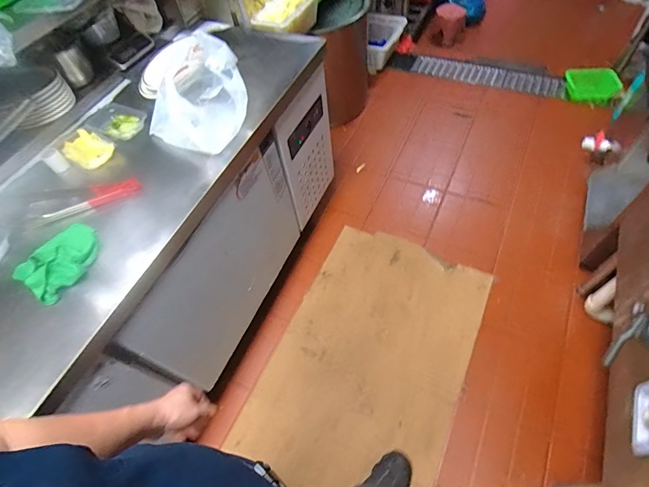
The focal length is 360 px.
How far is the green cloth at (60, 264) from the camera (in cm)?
76.9
